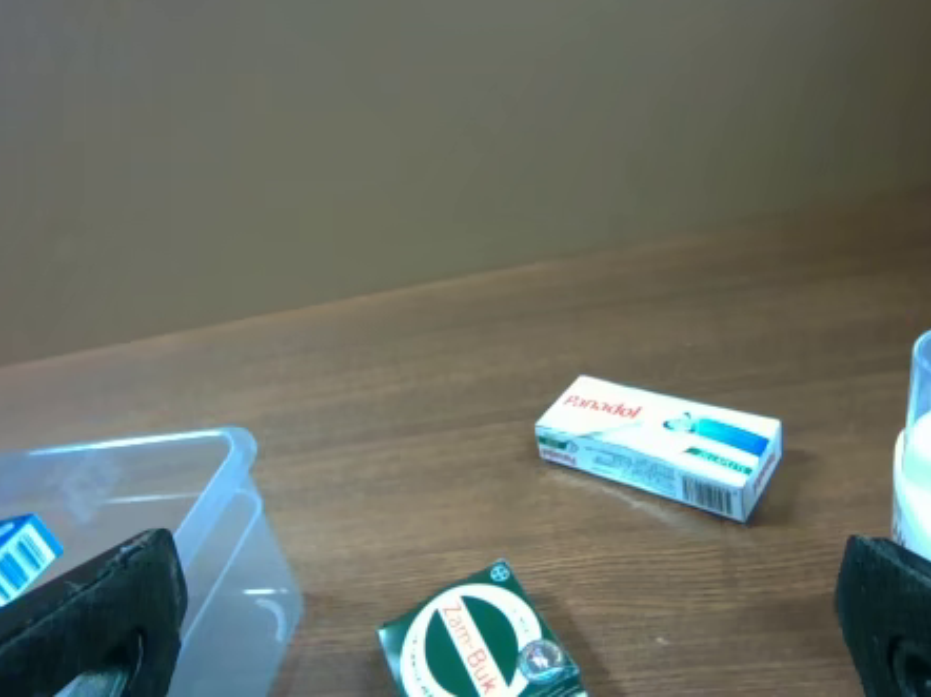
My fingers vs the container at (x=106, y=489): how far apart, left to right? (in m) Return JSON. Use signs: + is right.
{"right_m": -0.192}
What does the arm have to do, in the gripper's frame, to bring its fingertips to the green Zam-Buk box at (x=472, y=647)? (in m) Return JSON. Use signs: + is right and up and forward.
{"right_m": -0.022, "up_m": -0.153, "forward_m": 0.112}
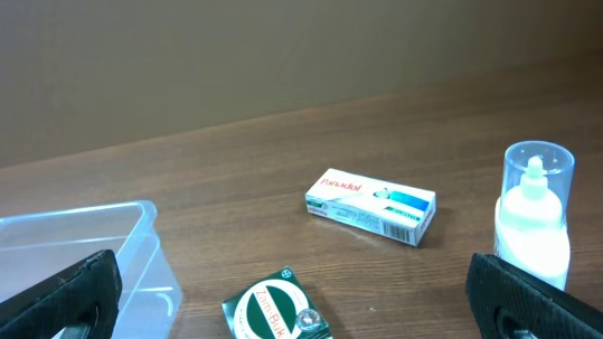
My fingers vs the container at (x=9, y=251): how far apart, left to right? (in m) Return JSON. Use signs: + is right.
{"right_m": -0.290}
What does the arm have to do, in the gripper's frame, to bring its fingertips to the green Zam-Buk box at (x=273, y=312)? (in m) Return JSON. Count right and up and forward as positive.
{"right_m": -0.022, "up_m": -0.153, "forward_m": 0.113}
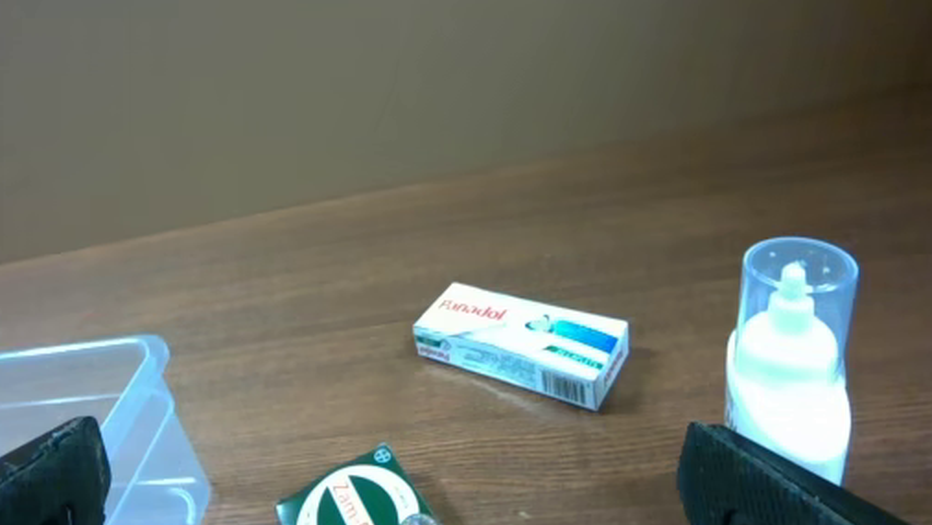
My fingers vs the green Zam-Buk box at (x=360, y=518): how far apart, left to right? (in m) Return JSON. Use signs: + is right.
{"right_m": -0.022}
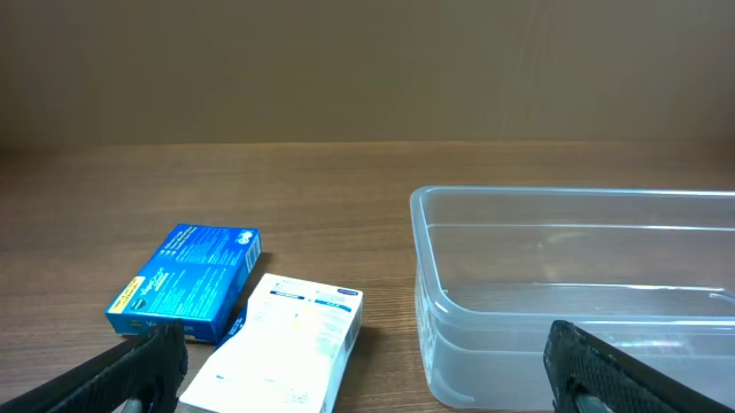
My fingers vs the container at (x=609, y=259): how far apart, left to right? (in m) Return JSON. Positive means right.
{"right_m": 0.215}
